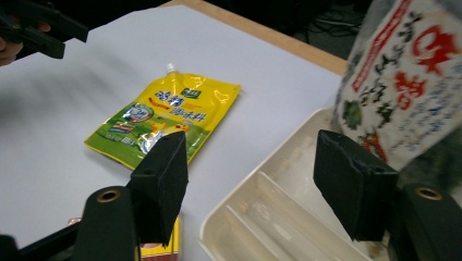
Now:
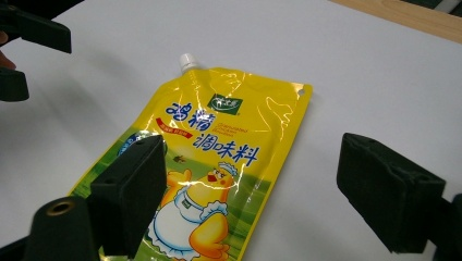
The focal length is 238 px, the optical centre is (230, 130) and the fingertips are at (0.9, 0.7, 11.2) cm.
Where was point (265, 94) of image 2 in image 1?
[215, 89]
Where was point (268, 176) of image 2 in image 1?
[209, 128]
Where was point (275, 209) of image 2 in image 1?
[210, 145]
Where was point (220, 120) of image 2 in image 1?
[187, 101]
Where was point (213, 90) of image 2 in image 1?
[184, 85]
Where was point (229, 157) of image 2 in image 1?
[189, 118]
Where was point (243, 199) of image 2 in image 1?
[194, 137]
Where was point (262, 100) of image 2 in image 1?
[212, 92]
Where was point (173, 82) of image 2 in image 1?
[161, 79]
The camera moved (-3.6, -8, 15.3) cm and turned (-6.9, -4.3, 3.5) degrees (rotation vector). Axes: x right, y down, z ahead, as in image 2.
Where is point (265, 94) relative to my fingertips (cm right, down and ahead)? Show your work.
Match in image 1: (215, 89)
Lens distortion: small
Without the rotation = (215, 89) rotated by (6.9, 4.3, -3.5) degrees = (229, 59)
Shift in x = 229 - 265 = -36 px
Pixels from centre = 229 - 230 = -1 px
Depth = (focal length * move right - pixels from centre * move ahead) / shift = (238 * (-3.6) - (-1) * 15.3) / (-36) = (-856.8 - (-15.3)) / (-36) = -841.5 / (-36) = 23.4 cm
Right of the camera = (x - centre x) * depth / focal length = (265 - 230) * 23.4 / 238 = 3.4 cm
Down from the camera = (y - centre y) * depth / focal length = (94 - 130) * 23.4 / 238 = -3.5 cm
Offset = (right, down, depth) - fingertips = (3.4, -3.5, 23.4) - (0.9, 0.7, 11.2) = (2.5, -4.2, 12.2) cm
Between the fingers? no
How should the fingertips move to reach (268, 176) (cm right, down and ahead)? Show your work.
Match in image 1: (209, 128)
Lens distortion: small
Without the rotation = (209, 128) rotated by (6.9, 4.3, -3.5) degrees = (226, 100)
Shift in y = 100 - 176 = -76 px
Pixels from centre = 100 - 130 = -30 px
Depth = (focal length * move down - pixels from centre * move ahead) / shift = (238 * (-8) - (-30) * 15.3) / (-76) = (-1904 - (-459)) / (-76) = -1445 / (-76) = 19.0 cm
Right of the camera = (x - centre x) * depth / focal length = (268 - 230) * 19.0 / 238 = 3.0 cm
Down from the camera = (y - centre y) * depth / focal length = (176 - 130) * 19.0 / 238 = 3.7 cm
Offset = (right, down, depth) - fingertips = (3.0, 3.7, 19.0) - (0.9, 0.7, 11.2) = (2.1, 3.0, 7.8) cm
Between the fingers? no
